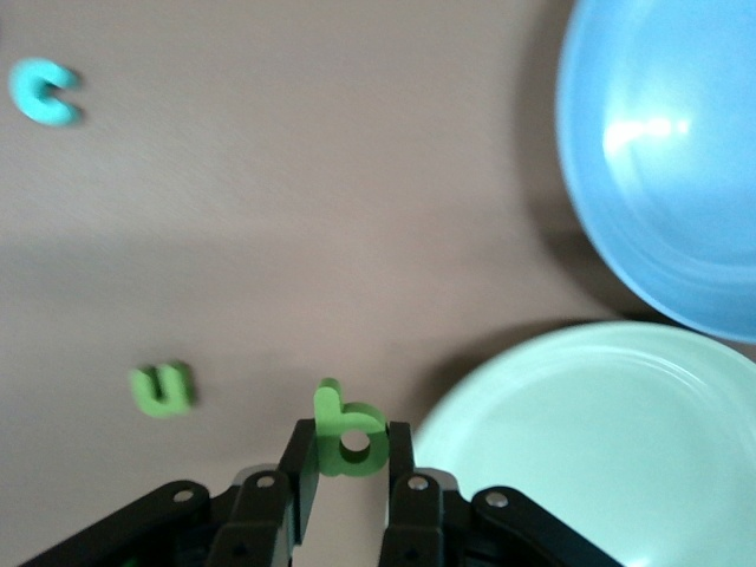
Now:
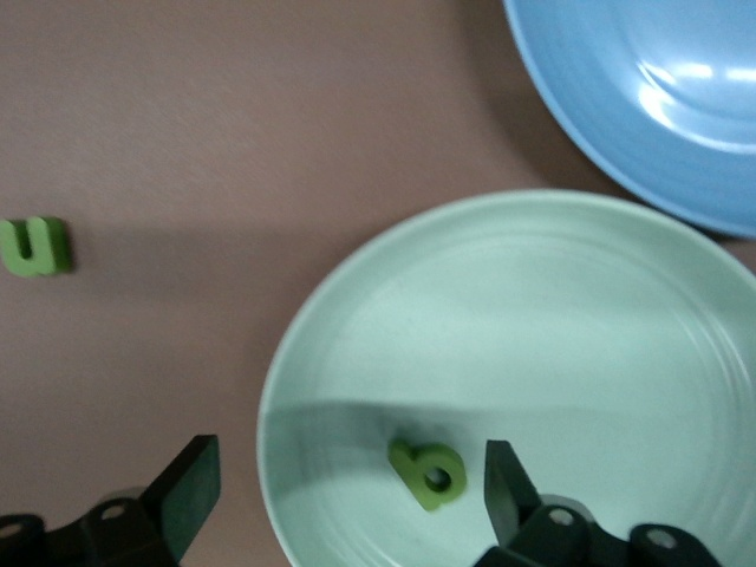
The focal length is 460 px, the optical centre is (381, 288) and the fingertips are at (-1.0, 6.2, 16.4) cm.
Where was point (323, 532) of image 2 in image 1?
out of view
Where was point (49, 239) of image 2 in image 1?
[178, 382]
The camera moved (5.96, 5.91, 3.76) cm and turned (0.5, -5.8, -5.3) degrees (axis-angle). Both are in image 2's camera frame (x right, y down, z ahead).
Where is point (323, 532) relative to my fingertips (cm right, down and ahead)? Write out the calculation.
Same point in image 1: out of view, so can't triangulate
Depth by eye ≈ 19.0 cm
Right of the camera = (x − centre x) × depth ÷ focal length = (323 − 381) × 19.0 ÷ 460 = -2.4 cm
Down from the camera = (y − centre y) × depth ÷ focal length = (532 − 288) × 19.0 ÷ 460 = 10.1 cm
From the fingertips = (right, down, depth) − fingertips = (-2.4, 10.1, 19.0) − (-1.0, 6.2, 16.4) = (-1.4, 3.9, 2.6) cm
Between the fingers? no
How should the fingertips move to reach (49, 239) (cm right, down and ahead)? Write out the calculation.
Same point in image 1: (178, 382)
Lens distortion: small
With the camera's turn undone = (178, 382) rotated by (-0.5, 5.8, 5.3) degrees = (224, 366)
Parallax in x = 224 − 49 = 175 px
Pixels from centre = 224 − 381 = -157 px
Depth = (focal length × move right − pixels from centre × move ahead) ÷ parallax = (460 × 5.96 − (-157) × 3.76) ÷ 175 = (2741.6 − (-590.32)) ÷ 175 = 3331.92 ÷ 175 = 19.0 cm
Right of the camera ≈ -13.9 cm
Down from the camera ≈ -2.1 cm
From the fingertips = (right, down, depth) − fingertips = (-13.9, -2.1, 19.0) − (-1.0, 6.2, 16.4) = (-12.9, -8.3, 2.6) cm
Between the fingers? no
